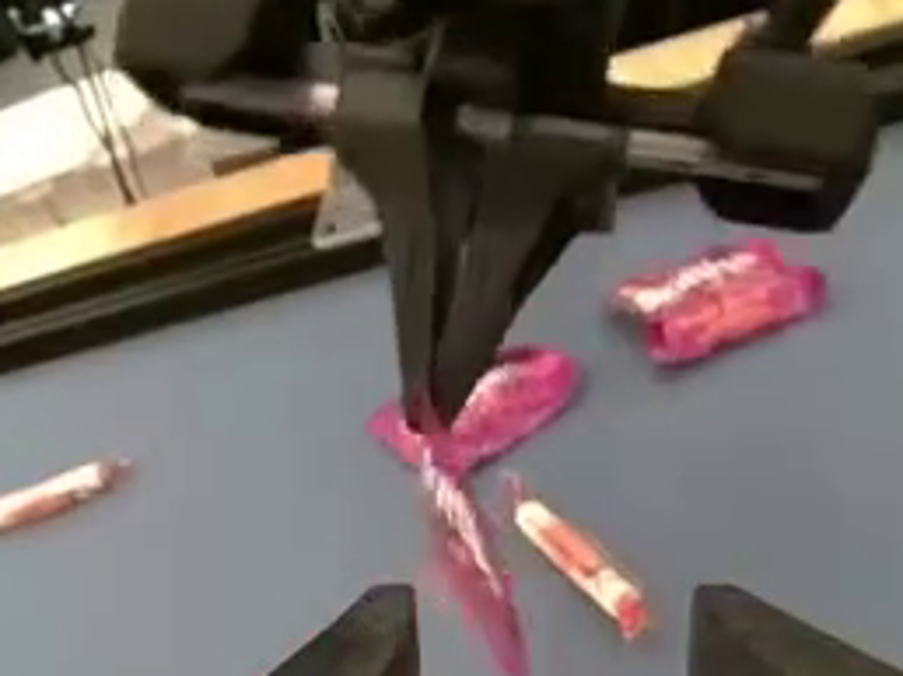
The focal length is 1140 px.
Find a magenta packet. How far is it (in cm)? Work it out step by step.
Pixel: (701, 306)
Opposite edges: (642, 327), (806, 266)
Size in pixels = sqrt((806 - 642)^2 + (327 - 266)^2) = 175 px
Physical size: about 7.5 cm
Depth = focal length * physical size / size in pixels = 1140 * 7.5 / 175 = 48.9 cm
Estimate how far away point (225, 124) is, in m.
0.307
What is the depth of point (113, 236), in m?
0.759
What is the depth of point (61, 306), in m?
0.695
